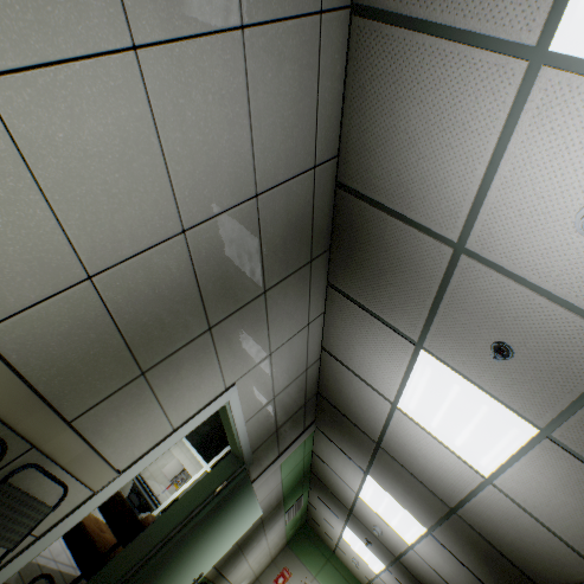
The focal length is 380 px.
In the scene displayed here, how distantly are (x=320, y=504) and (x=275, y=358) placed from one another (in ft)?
19.0

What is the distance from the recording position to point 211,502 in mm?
4184

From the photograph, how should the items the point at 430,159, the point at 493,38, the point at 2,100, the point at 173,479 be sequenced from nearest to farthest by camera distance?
the point at 2,100 < the point at 493,38 < the point at 430,159 < the point at 173,479

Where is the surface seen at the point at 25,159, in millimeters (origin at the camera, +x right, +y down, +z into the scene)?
(-901, -451, 1370)

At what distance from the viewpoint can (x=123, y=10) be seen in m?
1.33

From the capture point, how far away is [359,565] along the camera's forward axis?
819 cm

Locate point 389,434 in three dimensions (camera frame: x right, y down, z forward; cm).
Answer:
(107, 155, 403)

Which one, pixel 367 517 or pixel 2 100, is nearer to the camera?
pixel 2 100

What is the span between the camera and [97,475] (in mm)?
2505

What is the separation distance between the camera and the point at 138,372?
91.7 inches

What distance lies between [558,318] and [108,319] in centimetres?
236

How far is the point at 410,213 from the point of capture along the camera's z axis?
7.66 feet

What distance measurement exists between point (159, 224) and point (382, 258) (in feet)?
5.09

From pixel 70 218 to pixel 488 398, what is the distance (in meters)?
2.76

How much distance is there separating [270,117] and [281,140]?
16cm

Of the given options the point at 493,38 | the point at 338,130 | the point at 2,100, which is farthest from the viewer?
the point at 338,130

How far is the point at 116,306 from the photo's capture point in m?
1.96

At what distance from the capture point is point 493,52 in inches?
62.3

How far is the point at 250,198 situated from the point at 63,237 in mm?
968

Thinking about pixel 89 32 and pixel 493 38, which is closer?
pixel 89 32

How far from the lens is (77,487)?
251 centimetres

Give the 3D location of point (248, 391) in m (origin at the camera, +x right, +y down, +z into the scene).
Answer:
(-0.39, 0.91, 3.50)

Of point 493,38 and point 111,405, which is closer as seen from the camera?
point 493,38
